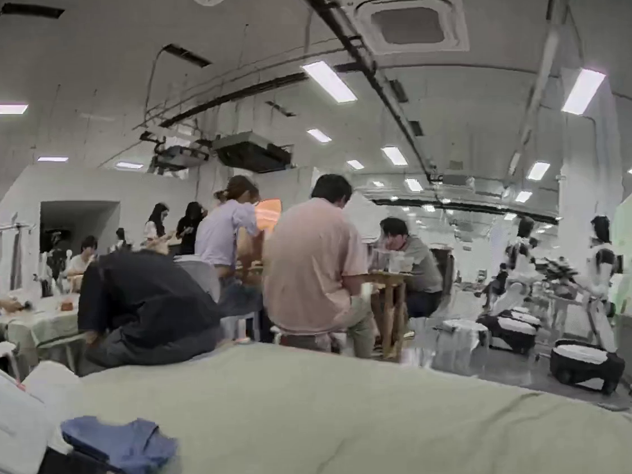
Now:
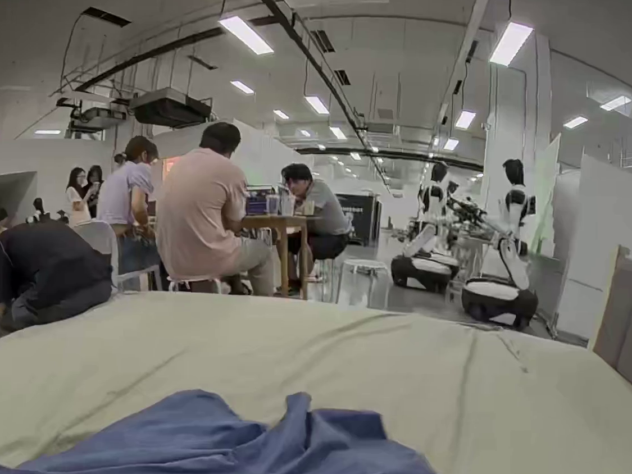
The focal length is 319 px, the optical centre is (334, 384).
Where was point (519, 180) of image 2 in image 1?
[606, 238]
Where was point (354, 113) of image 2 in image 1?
[428, 164]
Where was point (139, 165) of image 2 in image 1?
[244, 205]
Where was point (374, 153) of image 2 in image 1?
[446, 205]
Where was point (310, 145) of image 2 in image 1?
[383, 196]
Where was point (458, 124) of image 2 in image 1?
[530, 176]
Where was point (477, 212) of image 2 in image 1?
[569, 272]
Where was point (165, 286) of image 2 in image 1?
[267, 337]
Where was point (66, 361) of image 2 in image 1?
[195, 427]
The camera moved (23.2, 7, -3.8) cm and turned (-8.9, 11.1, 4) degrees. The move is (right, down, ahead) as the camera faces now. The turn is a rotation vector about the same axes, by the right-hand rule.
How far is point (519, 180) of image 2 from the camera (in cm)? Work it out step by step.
Match in image 1: (606, 238)
Lens distortion: too large to triangulate
Depth by eye: about 213.6 cm
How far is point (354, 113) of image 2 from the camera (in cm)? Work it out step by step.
Match in image 1: (428, 164)
Lens distortion: too large to triangulate
Depth by eye: about 585.3 cm
